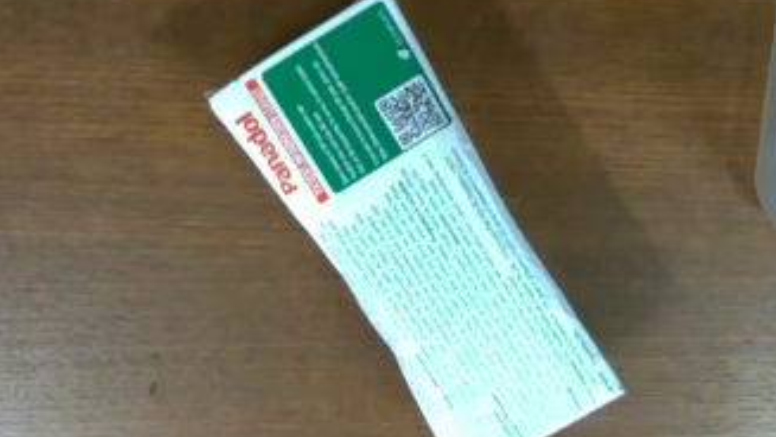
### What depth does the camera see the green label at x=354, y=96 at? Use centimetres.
18.5 cm, roughly.

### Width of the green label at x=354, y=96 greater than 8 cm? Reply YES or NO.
NO

